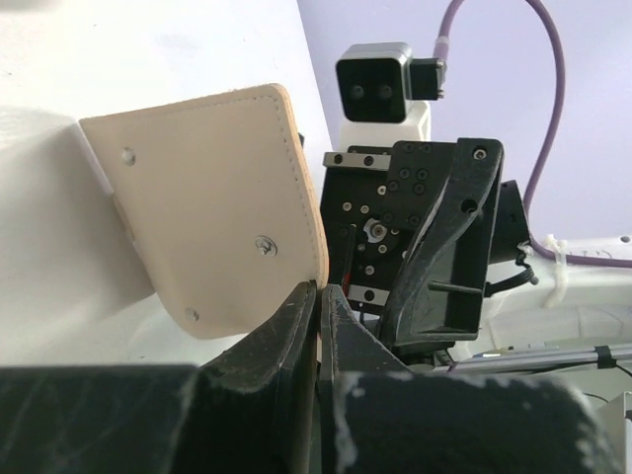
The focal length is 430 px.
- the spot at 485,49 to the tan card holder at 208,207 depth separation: 49 centimeters.
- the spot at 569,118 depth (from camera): 66 centimeters.
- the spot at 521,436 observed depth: 3 centimeters.
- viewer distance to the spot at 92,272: 22 centimeters.
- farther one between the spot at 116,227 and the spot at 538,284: The spot at 538,284.
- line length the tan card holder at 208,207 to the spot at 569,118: 69 centimeters.
